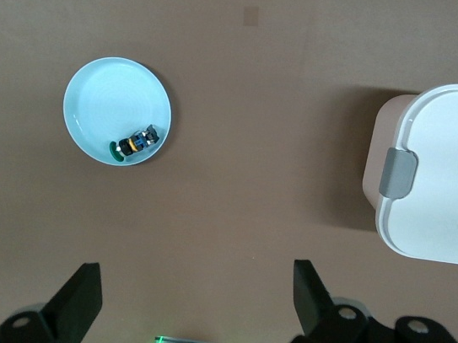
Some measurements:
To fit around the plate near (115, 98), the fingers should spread 19 centimetres.
